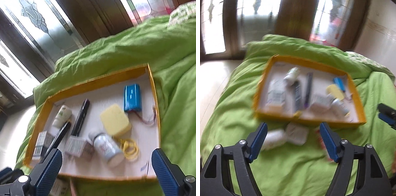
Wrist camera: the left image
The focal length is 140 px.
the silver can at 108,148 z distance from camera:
21.4 cm.
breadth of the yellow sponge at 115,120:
4.8 cm.
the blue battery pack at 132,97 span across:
3.6 cm.
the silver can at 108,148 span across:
3.3 cm.
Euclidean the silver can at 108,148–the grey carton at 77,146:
6.3 cm.
